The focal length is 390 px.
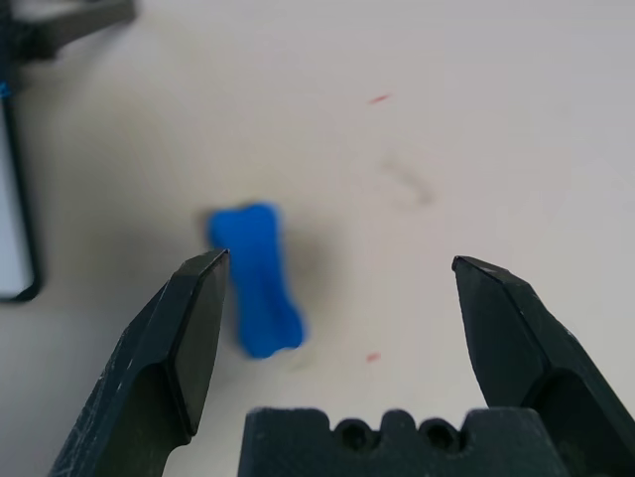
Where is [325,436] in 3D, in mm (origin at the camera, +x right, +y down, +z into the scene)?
(2, 31, 61)

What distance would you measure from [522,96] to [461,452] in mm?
220

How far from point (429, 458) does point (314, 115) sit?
177mm

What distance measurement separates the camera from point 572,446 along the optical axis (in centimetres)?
7.3

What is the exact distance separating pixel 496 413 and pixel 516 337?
0.086 ft

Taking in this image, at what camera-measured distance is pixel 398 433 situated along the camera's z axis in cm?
6.3

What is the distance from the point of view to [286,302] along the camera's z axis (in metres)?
0.179

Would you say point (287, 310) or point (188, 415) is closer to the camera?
point (188, 415)

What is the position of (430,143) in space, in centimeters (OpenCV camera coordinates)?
(6.4, -5.1, 21.2)

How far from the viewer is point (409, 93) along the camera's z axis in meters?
0.214

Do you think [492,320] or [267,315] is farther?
[267,315]

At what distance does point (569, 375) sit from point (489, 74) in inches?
7.76

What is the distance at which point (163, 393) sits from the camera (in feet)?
0.242

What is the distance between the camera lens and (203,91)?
0.653 ft

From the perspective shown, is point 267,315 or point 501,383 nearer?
point 501,383

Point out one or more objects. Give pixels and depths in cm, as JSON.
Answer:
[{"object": "eraser", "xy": [257, 280], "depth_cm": 18.0}]

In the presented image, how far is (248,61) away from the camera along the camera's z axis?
20.5 cm

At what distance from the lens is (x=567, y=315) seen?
20.0cm
